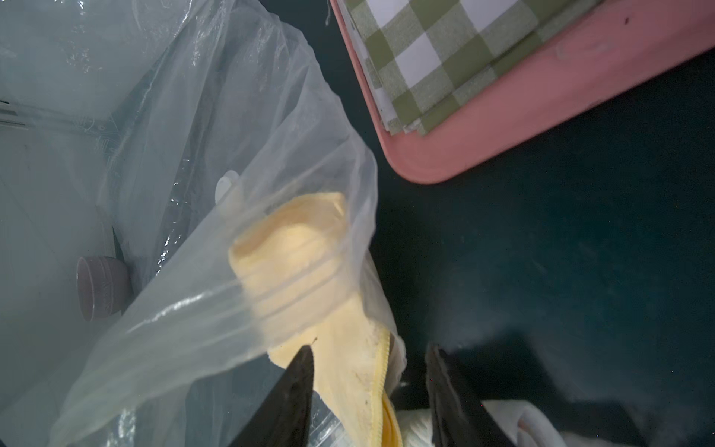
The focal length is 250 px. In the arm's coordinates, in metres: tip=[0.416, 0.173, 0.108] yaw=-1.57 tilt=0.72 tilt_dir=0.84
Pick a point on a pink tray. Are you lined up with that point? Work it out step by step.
Pink tray: at (503, 127)
Going straight down, the gripper lands at: (434, 299)
Offset right in the picture: about 0.041 m
Offset up in the picture: about 0.102 m
Picture right, in the arm's axes = (cos(yaw), sin(yaw)) = (cos(-1.57), sin(-1.57)) = (0.001, -1.000)
Picture up, in the arm's axes = (-sin(yaw), cos(yaw)) = (1.000, 0.001)
Move = offset right * picture right + offset up * picture up = 0.041 * (0.001, -1.000) + 0.102 * (1.000, 0.001) = (0.102, -0.041) m
New position = tip + move = (0.416, 0.173) + (0.102, -0.041) = (0.518, 0.132) m
Length of the move = sqrt(0.102^2 + (-0.041)^2) = 0.110 m
Lined up (within 0.02 m)? 0.110 >= 0.02, so no
